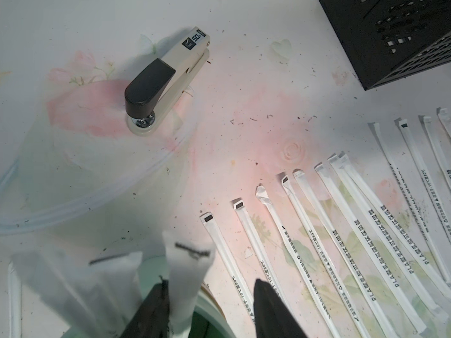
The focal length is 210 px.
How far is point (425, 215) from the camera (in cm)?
31.1
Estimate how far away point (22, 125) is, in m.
0.25
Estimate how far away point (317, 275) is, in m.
0.26
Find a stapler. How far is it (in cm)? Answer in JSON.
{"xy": [154, 90], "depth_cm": 22.6}
